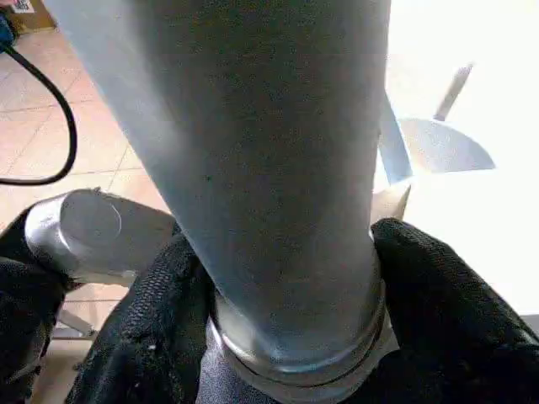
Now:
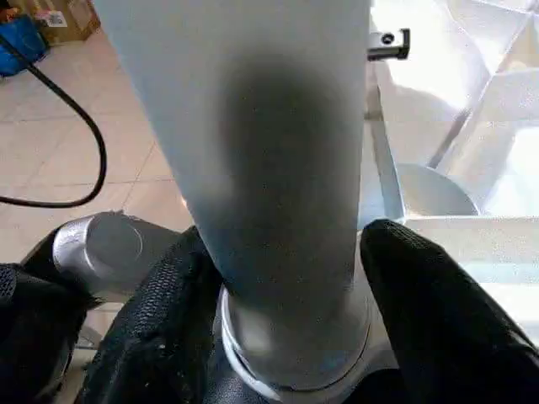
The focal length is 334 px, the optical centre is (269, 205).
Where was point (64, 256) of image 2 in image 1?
[37, 235]
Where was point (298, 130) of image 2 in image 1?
on the gripper
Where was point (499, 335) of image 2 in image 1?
on the gripper
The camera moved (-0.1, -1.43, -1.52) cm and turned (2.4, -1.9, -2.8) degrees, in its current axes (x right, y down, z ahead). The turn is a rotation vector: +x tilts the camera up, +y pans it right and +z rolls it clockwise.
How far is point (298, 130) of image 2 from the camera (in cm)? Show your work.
Match in image 1: it moves with the camera, so can't triangulate
Depth ~ 5.4 cm
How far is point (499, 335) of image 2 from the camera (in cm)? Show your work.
Match in image 1: it moves with the camera, so can't triangulate
Depth ~ 5.9 cm
